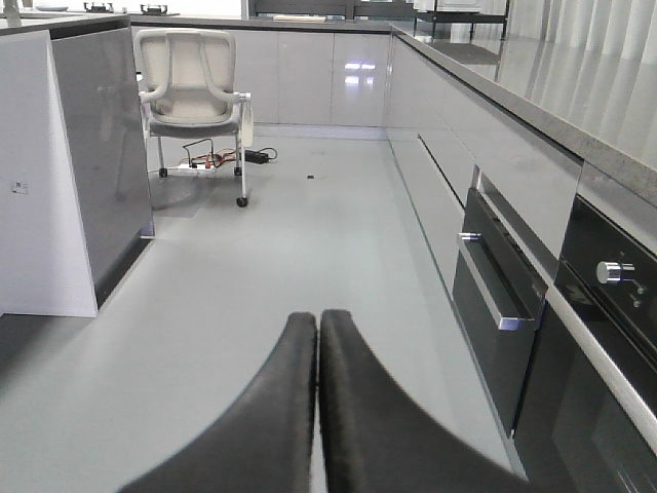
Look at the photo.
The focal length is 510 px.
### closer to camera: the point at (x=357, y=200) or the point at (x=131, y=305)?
point at (x=131, y=305)

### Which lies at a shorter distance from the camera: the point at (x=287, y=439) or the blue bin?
Not in view

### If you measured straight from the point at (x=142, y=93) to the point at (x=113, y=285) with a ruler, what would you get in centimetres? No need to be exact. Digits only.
95

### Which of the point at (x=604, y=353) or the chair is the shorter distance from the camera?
point at (x=604, y=353)

